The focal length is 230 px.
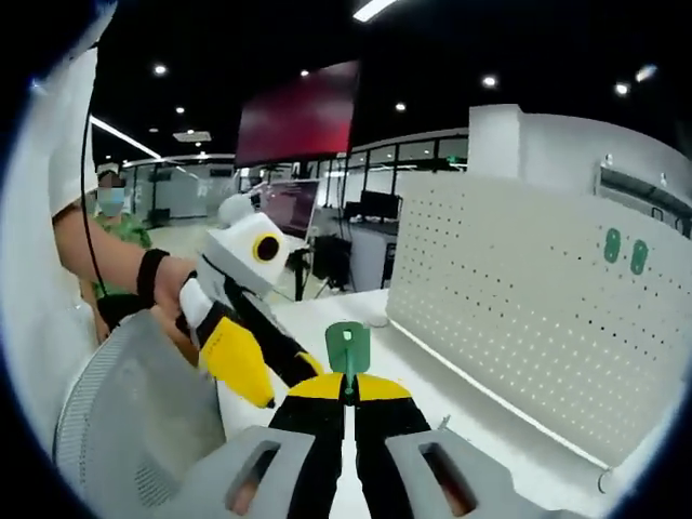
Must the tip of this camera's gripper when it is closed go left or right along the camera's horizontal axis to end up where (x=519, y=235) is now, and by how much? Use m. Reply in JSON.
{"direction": "right", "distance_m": 0.252}

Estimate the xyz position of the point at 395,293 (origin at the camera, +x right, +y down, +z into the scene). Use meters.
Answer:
(0.113, 0.066, 0.558)

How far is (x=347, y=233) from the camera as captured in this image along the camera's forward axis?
2718 mm

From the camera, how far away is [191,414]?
0.643ft

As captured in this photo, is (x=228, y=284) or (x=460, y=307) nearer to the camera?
(x=228, y=284)

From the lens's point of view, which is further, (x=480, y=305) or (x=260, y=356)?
(x=480, y=305)

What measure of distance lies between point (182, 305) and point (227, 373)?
0.06m

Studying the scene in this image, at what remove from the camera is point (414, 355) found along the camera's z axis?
449 millimetres

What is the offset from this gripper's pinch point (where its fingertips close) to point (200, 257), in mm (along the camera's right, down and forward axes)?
(-142, -63, 42)

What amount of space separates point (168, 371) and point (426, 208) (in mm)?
530

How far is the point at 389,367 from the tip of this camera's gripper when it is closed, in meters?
0.32

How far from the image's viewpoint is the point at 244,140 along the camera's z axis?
784mm

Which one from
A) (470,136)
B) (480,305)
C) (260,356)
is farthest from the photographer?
(470,136)

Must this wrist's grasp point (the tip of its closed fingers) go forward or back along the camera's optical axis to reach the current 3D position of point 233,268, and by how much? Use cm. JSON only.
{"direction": "forward", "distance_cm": 5.0}

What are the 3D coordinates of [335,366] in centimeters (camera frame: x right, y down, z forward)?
(-0.8, 5.8, 12.5)

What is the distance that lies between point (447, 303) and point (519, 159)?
97.81 inches

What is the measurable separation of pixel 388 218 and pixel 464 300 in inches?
112.80

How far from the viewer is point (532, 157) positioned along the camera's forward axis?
5.832 ft

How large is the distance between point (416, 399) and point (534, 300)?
0.25 metres

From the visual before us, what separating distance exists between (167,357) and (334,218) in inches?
117.60

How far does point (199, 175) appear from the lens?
4.47 m

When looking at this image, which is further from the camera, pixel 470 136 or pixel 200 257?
pixel 470 136

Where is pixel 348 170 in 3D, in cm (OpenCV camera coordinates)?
(-2.9, -259.7, 574.2)

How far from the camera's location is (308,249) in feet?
2.63

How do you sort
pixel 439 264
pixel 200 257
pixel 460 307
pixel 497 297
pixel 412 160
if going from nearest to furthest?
pixel 200 257
pixel 497 297
pixel 460 307
pixel 439 264
pixel 412 160

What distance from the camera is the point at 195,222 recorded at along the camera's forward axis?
4.73 meters

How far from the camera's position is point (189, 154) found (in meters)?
4.18
